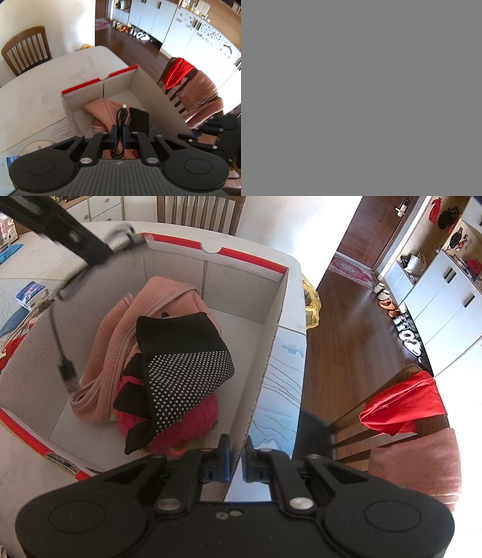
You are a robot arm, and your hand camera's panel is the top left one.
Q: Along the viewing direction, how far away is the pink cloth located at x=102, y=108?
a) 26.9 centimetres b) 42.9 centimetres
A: a
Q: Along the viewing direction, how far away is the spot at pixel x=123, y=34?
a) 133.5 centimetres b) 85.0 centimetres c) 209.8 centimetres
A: c
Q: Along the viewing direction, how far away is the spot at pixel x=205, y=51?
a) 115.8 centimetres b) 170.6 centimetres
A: a
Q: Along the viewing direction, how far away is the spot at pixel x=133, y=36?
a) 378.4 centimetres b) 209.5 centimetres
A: b
